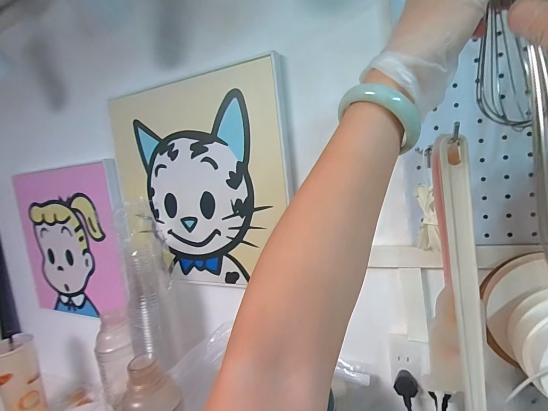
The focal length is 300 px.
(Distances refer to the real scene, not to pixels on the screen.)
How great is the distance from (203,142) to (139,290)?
300mm

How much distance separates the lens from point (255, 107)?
506 mm

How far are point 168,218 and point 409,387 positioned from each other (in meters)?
0.510

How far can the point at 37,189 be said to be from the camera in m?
0.760

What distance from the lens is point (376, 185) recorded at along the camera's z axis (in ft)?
0.681

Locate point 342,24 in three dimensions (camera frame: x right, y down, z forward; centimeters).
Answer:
(10.7, -28.3, 47.5)

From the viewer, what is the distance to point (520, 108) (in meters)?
0.370

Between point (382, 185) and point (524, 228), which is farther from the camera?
point (524, 228)

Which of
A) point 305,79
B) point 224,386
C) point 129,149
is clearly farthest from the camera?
point 129,149

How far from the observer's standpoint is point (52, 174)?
30.14 inches

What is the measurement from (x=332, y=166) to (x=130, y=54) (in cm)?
57.2

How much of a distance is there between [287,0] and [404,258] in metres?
0.442

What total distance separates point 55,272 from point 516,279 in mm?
1006

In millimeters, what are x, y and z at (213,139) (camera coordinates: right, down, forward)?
(-108, -117, 538)

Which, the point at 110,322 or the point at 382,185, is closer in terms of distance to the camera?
the point at 382,185

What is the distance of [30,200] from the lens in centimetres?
74.4

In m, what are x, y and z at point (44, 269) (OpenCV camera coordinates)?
(-0.620, 0.174, 0.822)

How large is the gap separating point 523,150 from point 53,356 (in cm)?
126.0

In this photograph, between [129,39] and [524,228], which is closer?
[524,228]

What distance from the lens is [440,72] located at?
0.658ft

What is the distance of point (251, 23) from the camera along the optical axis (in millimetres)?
506

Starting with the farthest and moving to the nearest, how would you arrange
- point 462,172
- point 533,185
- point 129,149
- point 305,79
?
point 129,149
point 305,79
point 533,185
point 462,172

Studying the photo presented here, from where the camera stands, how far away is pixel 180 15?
1.730 ft
